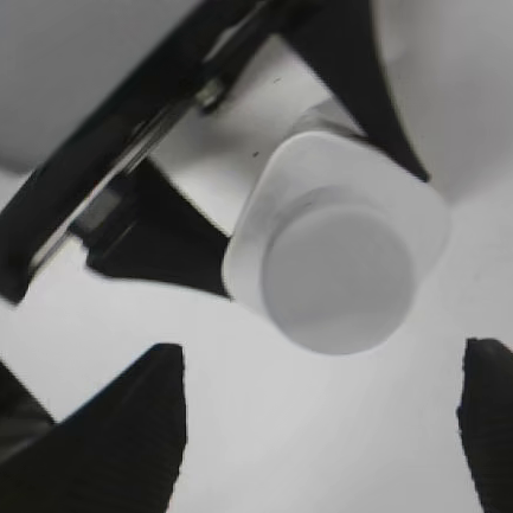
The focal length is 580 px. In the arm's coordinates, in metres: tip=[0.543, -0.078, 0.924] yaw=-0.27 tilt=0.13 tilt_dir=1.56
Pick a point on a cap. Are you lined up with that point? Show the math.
Cap: pixel (338, 279)
Spot straight below the gripper: (329, 333)
Offset right in the picture ≈ 0.002 m
Offset up in the picture ≈ 0.014 m
Picture right, in the arm's axes = (cos(yaw), sin(yaw)) = (cos(-0.27), sin(-0.27)) = (0.964, -0.267)
Picture up, in the arm's axes = (-sin(yaw), cos(yaw)) = (0.267, 0.964)
Move = offset right · picture right + offset up · picture up = 0.002 · (0.964, -0.267) + 0.014 · (0.267, 0.964) = (0.006, 0.013) m
Goal = tip + move = (0.543, -0.078) + (0.006, 0.013) = (0.549, -0.065) m
Length of the move = √(0.006² + 0.013²) = 0.014 m
Lined up (within 0.02 m)? 0.014 < 0.02, so yes
